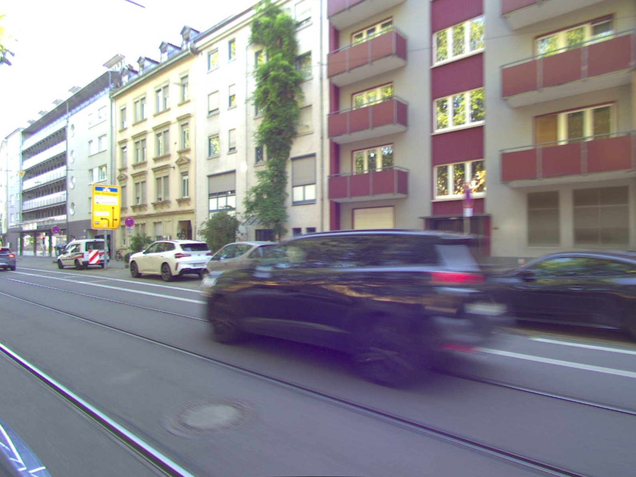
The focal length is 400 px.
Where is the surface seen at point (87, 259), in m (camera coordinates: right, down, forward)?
(-12.70, 1.14, 21.92)

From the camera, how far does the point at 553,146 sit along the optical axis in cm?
1240

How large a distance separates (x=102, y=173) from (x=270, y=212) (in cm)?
2606

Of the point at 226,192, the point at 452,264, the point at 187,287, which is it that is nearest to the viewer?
the point at 452,264

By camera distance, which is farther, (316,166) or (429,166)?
(316,166)

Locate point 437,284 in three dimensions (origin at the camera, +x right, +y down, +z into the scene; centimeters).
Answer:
(115, 43, 380)

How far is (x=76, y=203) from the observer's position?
4206 centimetres

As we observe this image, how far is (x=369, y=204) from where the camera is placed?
60.0 feet

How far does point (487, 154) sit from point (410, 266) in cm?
1254

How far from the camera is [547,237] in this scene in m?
13.6

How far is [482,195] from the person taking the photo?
15.2m

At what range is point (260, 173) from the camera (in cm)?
2271

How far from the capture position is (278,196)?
20.7 meters

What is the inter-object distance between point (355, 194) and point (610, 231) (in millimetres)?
9186

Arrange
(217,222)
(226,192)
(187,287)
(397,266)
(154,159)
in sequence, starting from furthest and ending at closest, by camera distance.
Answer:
(154,159), (226,192), (217,222), (187,287), (397,266)

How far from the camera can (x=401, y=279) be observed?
13.1ft

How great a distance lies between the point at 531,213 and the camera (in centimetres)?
1384

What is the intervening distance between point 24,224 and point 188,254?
1859 inches

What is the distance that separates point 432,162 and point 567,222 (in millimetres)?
5467

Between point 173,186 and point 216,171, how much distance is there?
5.53 metres

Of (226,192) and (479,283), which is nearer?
(479,283)

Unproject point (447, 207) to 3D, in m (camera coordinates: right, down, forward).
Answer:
(5.29, -1.23, 16.11)

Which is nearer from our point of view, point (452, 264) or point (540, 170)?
point (452, 264)
